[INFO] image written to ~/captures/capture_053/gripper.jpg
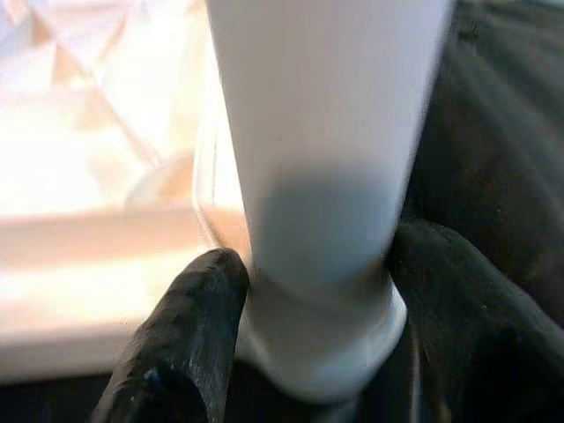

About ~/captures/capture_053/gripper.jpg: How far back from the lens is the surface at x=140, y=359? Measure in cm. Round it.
6 centimeters.
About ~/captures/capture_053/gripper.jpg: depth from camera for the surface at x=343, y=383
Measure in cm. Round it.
11 centimeters.
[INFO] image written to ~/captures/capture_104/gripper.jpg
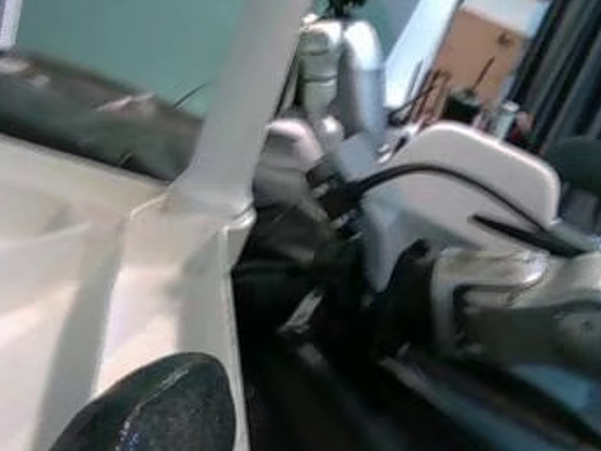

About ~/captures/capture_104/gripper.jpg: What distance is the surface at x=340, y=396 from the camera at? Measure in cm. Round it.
39 centimeters.
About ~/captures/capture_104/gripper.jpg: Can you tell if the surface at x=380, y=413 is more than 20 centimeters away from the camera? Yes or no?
Yes.
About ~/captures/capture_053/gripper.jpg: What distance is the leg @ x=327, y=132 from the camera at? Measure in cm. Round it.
6 centimeters.
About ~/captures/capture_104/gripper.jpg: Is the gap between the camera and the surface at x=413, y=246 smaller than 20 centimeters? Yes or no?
No.
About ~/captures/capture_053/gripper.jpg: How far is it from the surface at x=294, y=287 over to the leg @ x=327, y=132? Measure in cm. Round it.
4 centimeters.
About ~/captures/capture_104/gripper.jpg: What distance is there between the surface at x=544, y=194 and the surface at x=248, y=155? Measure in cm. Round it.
15 centimeters.
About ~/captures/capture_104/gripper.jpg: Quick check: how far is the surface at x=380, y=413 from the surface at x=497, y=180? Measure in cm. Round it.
14 centimeters.
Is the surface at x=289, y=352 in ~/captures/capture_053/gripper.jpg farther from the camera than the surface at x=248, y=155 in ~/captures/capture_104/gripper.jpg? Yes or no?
No.
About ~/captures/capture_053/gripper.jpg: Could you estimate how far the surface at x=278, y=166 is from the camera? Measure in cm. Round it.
7 centimeters.
